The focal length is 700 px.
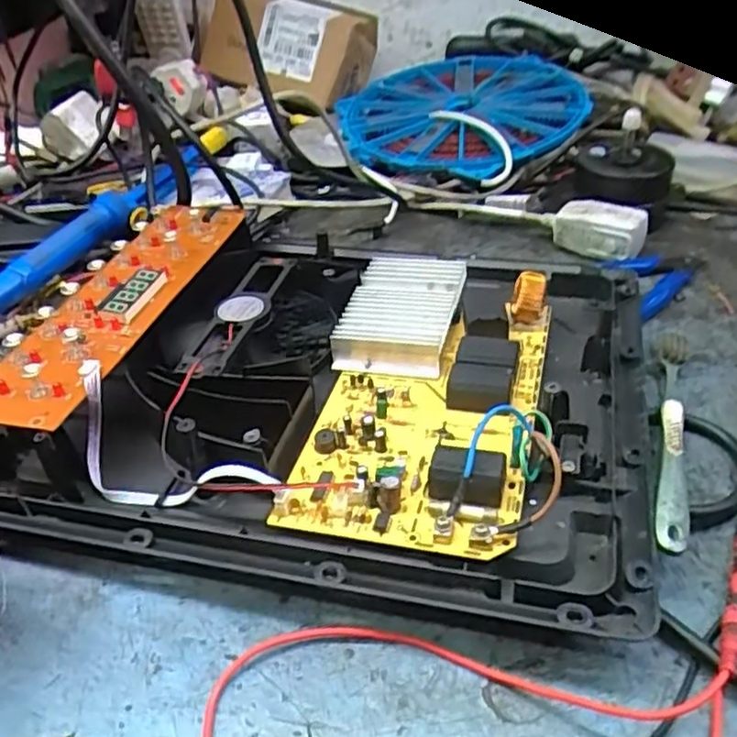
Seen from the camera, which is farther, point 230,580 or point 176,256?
point 176,256

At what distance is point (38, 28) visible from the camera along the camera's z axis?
765 mm

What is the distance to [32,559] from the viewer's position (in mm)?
377

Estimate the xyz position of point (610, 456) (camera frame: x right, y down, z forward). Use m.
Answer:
(0.128, 0.047, 0.370)

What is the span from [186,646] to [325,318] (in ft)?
0.837

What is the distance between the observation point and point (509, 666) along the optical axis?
31.1cm

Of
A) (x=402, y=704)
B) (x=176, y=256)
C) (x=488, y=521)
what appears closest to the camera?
(x=402, y=704)

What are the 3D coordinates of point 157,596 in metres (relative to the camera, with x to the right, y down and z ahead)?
(-0.106, 0.114, 0.351)

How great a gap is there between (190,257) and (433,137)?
0.919 ft

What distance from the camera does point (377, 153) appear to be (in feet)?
2.192

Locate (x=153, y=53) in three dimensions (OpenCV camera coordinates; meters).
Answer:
(-0.244, -0.358, 0.798)

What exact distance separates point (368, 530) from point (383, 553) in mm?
15

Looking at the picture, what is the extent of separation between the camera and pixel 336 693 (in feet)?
0.999

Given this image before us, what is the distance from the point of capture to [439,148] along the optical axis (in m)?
0.657

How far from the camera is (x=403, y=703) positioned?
0.300 metres

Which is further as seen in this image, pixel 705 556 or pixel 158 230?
pixel 158 230

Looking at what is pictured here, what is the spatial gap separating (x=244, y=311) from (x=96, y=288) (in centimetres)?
9.9

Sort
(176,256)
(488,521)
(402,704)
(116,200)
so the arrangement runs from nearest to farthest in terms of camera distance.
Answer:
1. (402,704)
2. (488,521)
3. (176,256)
4. (116,200)

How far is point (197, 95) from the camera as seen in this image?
2.286ft

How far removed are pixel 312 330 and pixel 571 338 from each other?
0.181 metres

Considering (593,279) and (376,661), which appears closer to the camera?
(376,661)

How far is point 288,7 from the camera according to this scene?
2.252ft

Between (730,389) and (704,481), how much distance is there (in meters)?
0.087
